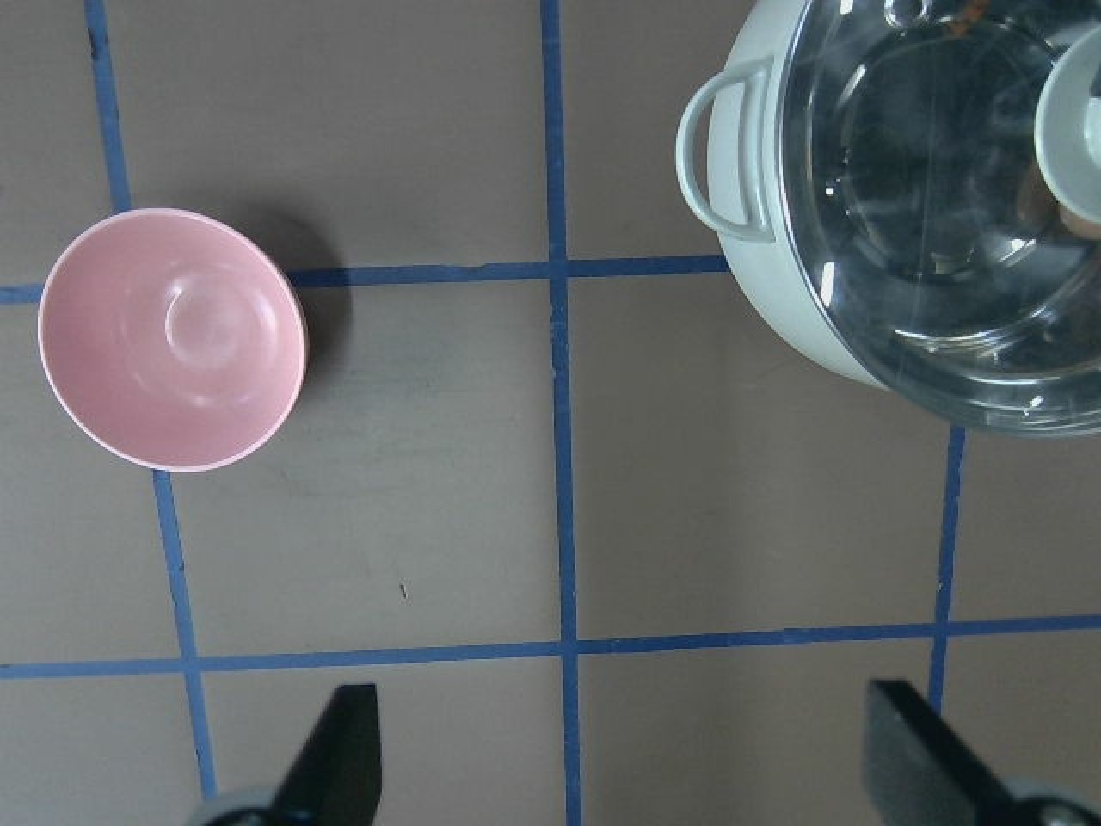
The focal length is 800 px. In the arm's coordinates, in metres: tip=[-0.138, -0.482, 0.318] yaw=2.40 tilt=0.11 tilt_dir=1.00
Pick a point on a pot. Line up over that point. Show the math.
Pot: at (792, 327)
Going straight down, the gripper lands at: (566, 400)
Error right in the picture ≈ 0.107 m
Error up in the picture ≈ 0.051 m
Picture right, in the arm's axes = (cos(yaw), sin(yaw)) = (cos(2.40), sin(2.40)) = (-0.737, 0.675)
Picture up, in the arm's axes = (-sin(yaw), cos(yaw)) = (-0.675, -0.737)
Move = error right × picture right + error up × picture up = 0.107 × (-0.737, 0.675) + 0.051 × (-0.675, -0.737) = (-0.113, 0.035) m
Target = tip + move = (-0.138, -0.482) + (-0.113, 0.035) = (-0.251, -0.447) m
Length of the move = √((-0.113)² + 0.035²) = 0.118 m
Lined up before moving (within 0.02 m)? 0.118 ≥ 0.02, so no
